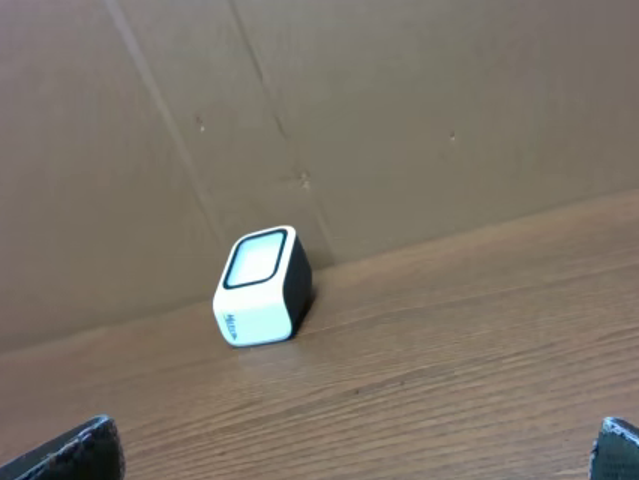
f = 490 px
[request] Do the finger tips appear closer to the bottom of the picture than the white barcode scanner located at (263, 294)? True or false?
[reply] true
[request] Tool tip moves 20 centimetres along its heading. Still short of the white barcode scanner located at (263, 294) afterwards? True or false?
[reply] true
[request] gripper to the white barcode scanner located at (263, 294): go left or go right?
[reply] left
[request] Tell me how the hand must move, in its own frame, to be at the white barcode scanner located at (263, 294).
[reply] 9.9 centimetres left; 17.1 centimetres down; 38.3 centimetres forward
